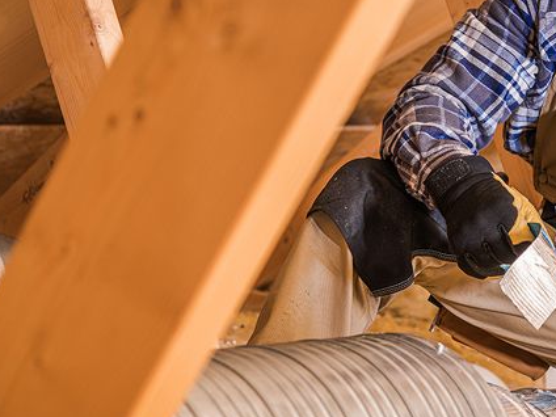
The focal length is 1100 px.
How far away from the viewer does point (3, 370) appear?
83cm

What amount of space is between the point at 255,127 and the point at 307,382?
562 millimetres

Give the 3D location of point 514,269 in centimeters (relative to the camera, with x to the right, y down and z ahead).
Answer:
(32, 8, 148)

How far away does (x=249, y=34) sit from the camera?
700mm

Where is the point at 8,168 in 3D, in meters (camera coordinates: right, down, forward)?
(-0.77, -0.12, 3.20)

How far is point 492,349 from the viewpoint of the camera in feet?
6.66

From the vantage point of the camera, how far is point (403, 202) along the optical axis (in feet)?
6.02

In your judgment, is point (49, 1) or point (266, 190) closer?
point (266, 190)

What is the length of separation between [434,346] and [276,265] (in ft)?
6.00

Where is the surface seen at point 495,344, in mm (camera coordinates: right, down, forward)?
(402, 252, 2027)

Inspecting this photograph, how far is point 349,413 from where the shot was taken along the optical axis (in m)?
1.19

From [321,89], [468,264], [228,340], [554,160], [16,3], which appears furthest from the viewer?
[228,340]

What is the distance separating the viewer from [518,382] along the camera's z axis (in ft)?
10.3

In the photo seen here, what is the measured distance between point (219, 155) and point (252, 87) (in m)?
0.05

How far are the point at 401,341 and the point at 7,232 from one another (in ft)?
5.88

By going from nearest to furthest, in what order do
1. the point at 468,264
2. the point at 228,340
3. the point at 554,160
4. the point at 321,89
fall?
the point at 321,89, the point at 468,264, the point at 554,160, the point at 228,340

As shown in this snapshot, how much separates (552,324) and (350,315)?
373mm

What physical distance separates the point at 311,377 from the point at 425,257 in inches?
27.4

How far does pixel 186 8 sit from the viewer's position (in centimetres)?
72

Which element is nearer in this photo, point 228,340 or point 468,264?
point 468,264

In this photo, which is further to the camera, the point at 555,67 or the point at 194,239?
the point at 555,67

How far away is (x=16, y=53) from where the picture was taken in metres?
2.61

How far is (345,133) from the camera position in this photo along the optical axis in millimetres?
3328
